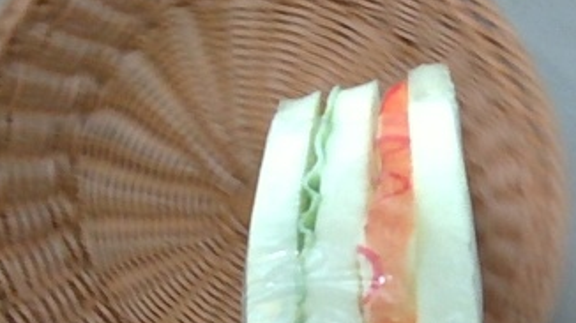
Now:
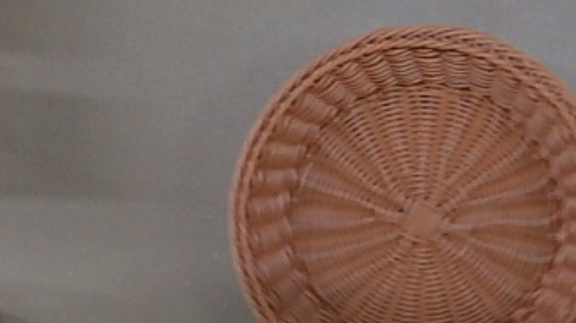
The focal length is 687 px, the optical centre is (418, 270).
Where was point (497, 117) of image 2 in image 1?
hidden
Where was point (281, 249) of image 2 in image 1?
[48, 157]
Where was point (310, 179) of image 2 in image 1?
[133, 73]
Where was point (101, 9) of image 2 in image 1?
out of view
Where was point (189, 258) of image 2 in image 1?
out of view
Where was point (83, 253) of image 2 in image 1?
out of view
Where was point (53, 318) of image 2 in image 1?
out of view
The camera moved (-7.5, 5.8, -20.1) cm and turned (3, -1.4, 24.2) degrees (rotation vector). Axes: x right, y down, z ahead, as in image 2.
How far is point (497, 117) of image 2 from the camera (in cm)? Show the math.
In image 1: hidden, so can't triangulate
Depth ≈ 54.2 cm
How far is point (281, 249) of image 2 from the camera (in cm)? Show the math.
In image 1: (48, 157)
Lens distortion: small
With the camera's turn undone = (48, 157) rotated by (-3, 1.4, -24.2) degrees = (63, 349)
Parallax in x = 63 − 281 = -218 px
Pixels from centre = 63 − 418 = -355 px
Depth = (focal length × move right − pixels from centre × move ahead) / parallax = (687 × (-7.5) − (-355) × (-20.1)) / (-218) = (-5152.5 − 7135.5) / (-218) = -12288 / (-218) = 56.4 cm
